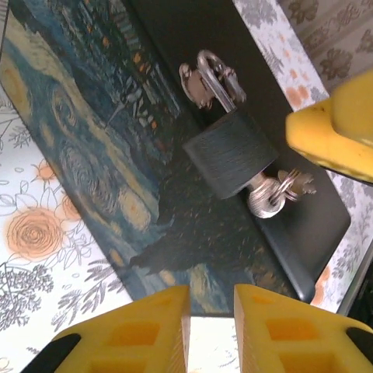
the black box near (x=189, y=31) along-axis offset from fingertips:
100 mm
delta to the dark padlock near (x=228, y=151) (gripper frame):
Right: 7 mm, up: 31 mm, forward: 47 mm
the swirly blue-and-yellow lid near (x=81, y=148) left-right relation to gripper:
Left
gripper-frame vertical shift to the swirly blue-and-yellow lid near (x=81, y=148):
Up: 4 mm
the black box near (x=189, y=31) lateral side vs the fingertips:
Left
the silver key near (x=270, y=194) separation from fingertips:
55 mm
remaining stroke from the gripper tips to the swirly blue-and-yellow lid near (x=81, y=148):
132 mm
